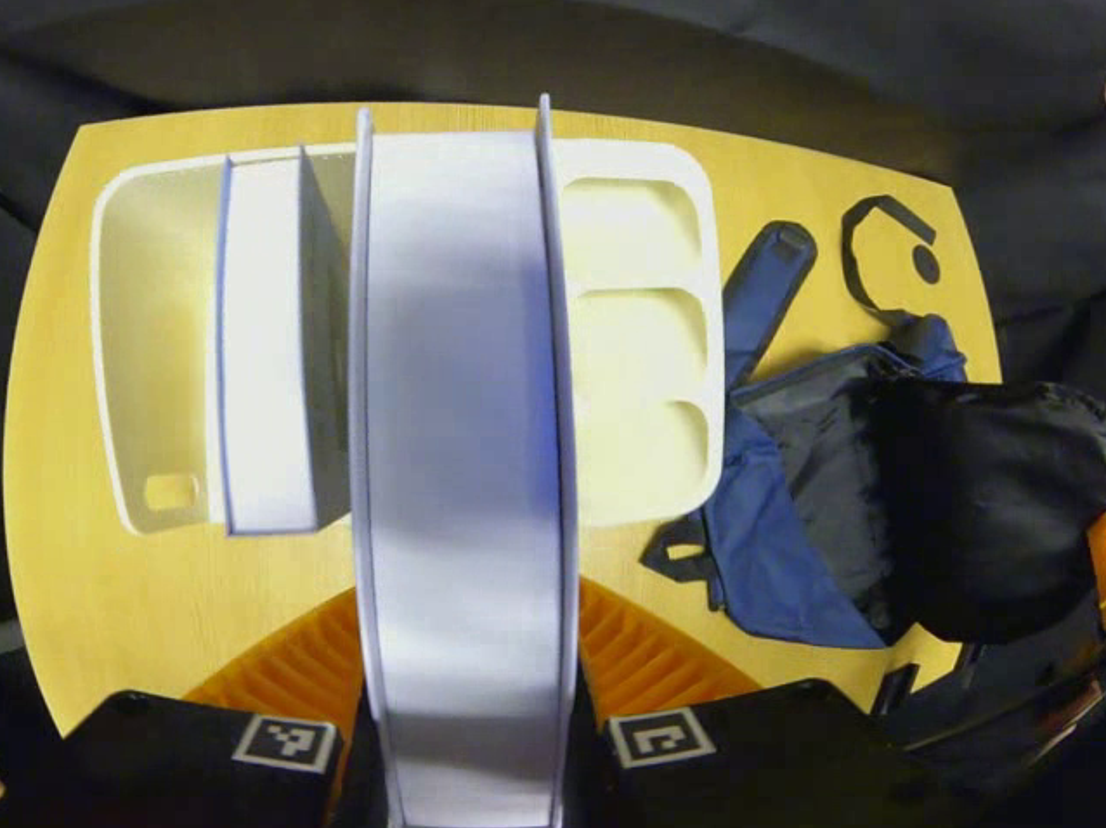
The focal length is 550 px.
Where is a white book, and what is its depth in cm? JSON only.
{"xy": [463, 461], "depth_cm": 9.4}
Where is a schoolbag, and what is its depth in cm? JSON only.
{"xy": [897, 496], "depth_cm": 34.4}
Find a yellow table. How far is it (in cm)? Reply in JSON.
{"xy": [134, 600], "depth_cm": 31.7}
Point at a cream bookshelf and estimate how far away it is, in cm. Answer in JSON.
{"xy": [645, 323], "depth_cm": 25.4}
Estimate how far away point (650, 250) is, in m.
0.253
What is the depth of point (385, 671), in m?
0.085
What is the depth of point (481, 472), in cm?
9.4
